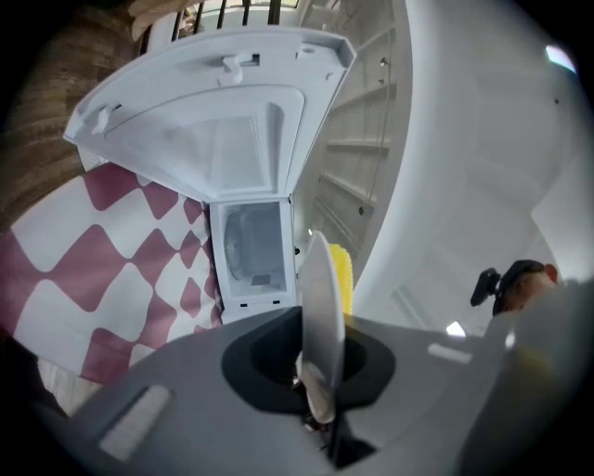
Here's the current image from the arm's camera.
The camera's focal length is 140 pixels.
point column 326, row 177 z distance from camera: 5.12 m.
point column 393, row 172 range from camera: 1.18 m.
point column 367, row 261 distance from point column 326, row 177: 4.25 m.
